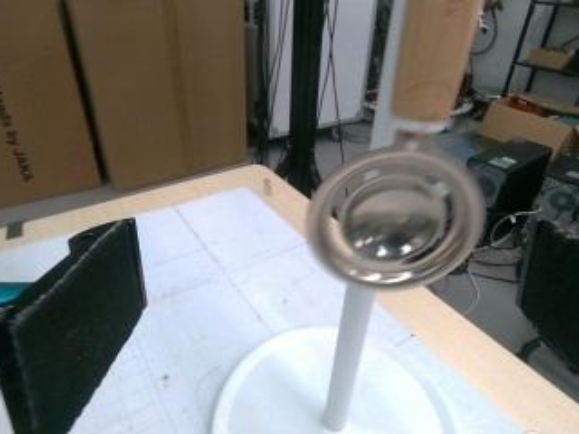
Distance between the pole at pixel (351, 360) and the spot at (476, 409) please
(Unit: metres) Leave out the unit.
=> 0.16
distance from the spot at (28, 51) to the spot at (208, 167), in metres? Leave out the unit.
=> 0.95
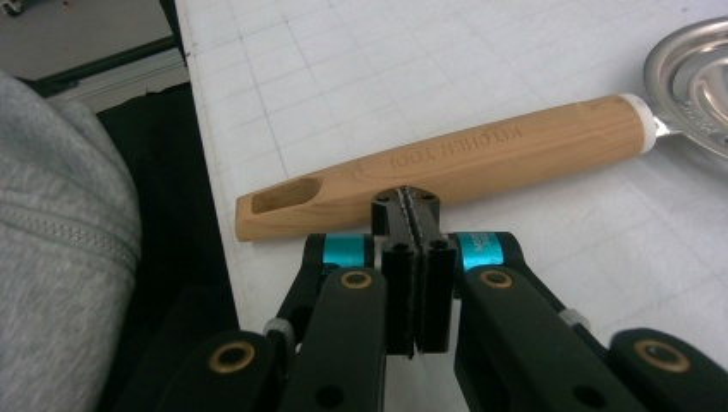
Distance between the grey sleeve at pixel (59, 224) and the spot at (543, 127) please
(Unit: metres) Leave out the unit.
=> 0.21
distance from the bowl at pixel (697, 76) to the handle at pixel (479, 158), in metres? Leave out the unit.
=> 0.09
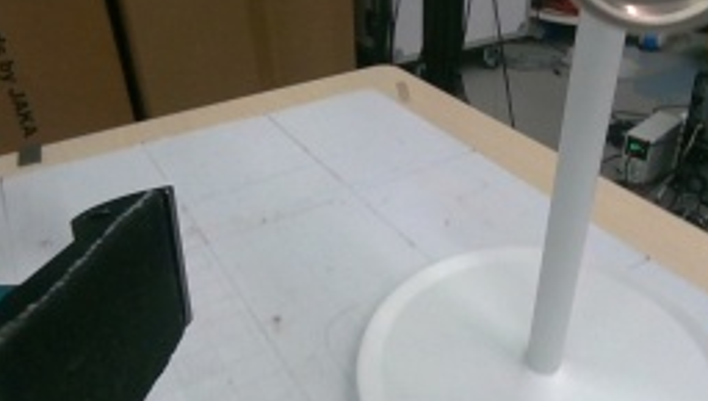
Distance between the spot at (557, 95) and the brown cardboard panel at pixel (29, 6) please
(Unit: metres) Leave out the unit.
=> 1.79
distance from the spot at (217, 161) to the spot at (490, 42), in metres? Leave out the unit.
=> 2.19
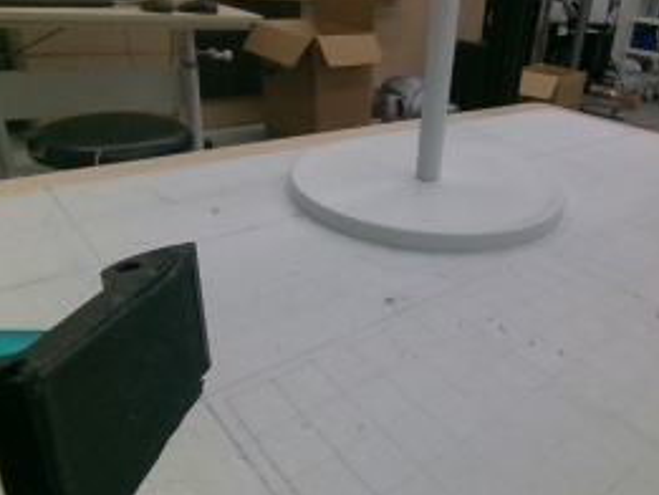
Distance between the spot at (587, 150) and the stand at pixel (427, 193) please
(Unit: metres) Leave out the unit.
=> 0.27
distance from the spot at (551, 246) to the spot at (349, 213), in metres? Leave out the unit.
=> 0.14
